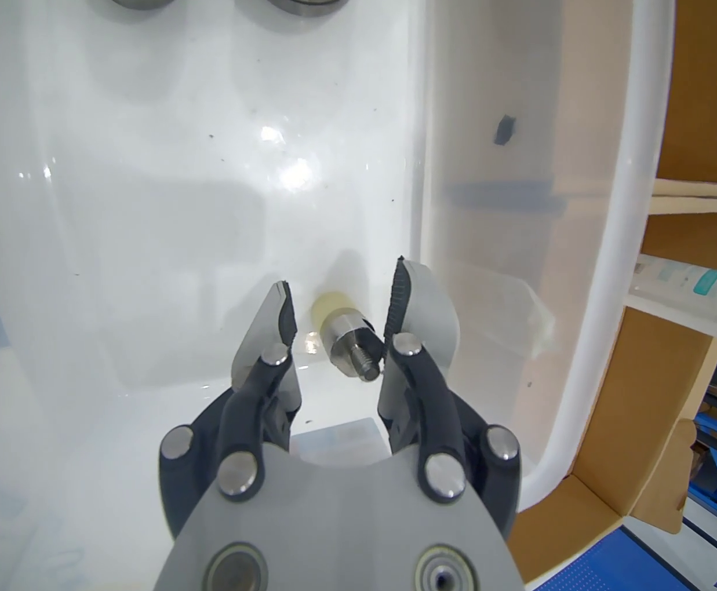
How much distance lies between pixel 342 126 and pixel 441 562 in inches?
6.02

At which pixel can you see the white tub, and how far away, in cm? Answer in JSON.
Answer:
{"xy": [572, 161], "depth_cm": 7.9}

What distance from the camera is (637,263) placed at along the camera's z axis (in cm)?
18.7

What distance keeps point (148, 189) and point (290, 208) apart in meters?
0.061

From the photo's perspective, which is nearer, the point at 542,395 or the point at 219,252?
the point at 542,395

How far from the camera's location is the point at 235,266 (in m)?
0.135

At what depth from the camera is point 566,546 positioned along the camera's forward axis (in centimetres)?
25.7

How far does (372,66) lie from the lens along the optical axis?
4.81 inches

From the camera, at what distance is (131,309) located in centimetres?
12.7

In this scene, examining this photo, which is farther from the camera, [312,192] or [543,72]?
[312,192]

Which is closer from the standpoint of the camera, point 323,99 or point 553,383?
point 553,383

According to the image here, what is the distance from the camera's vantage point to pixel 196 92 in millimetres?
106

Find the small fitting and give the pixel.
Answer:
(344, 336)

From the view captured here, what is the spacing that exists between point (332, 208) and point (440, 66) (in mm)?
87

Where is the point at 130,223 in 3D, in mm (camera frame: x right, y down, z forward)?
(-101, -32, 115)

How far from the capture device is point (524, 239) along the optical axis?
0.325ft

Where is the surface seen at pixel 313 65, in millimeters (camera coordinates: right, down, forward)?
(-21, -104, 115)

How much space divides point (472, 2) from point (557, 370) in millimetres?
149

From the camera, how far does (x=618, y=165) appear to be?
0.227ft
